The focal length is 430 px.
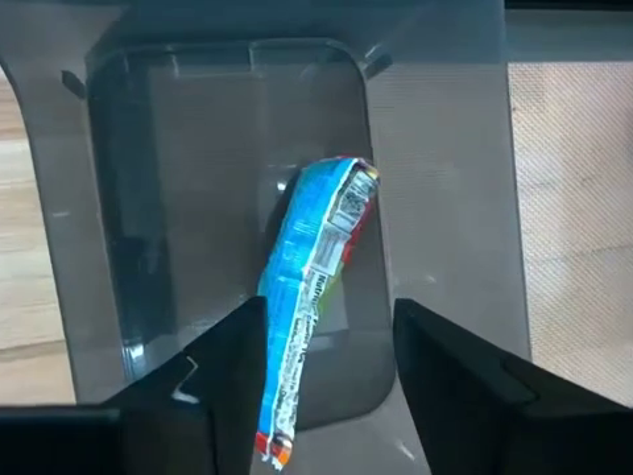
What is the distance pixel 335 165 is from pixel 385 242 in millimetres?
53

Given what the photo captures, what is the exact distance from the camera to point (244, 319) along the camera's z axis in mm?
89

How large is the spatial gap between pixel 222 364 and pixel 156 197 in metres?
0.124

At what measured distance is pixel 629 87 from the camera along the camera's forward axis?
24.7 centimetres

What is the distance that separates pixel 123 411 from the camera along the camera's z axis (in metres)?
0.034

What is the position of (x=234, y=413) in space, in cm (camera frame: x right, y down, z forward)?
(-1.4, 2.9, 6.9)

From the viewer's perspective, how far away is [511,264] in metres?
0.230

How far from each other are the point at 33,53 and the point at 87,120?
0.032 metres

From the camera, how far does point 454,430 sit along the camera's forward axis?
2.95 inches

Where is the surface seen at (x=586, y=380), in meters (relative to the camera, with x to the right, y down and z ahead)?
(0.152, 0.081, 0.248)

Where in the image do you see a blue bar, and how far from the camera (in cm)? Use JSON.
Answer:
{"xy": [309, 285], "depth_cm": 16.5}

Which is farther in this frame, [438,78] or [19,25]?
[438,78]

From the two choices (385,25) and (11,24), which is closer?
(11,24)

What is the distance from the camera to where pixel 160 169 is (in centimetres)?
17.5

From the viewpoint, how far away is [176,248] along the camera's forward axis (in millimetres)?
179

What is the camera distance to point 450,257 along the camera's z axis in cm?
21.9

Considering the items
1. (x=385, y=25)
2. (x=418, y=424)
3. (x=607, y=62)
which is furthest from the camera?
(x=607, y=62)

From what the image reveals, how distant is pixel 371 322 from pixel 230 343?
0.135 metres
